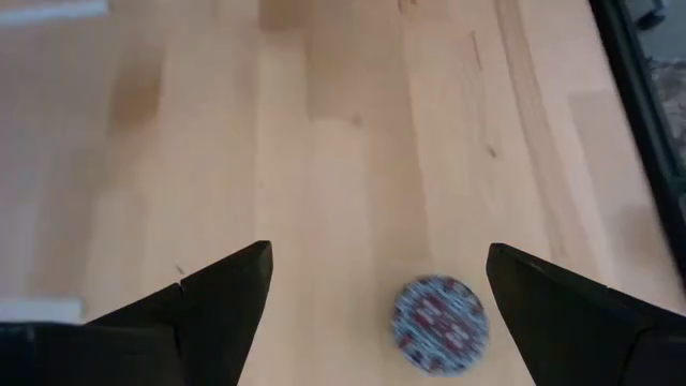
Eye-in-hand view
(1) How much does the wrist need to advance for the fingertips to be even with the tin at x=440, y=321, in mm?
Solution: 89 millimetres along the approach axis.
(2) How far left or right of the fingertips is the tin at x=440, y=321, in mm?
Solution: Approximately 51 millimetres to the right.
(3) Report the tin at x=440, y=321's offset above or below the gripper's aim line in the gripper frame. Use mm.
Solution: That's 98 millimetres down, gripper frame.
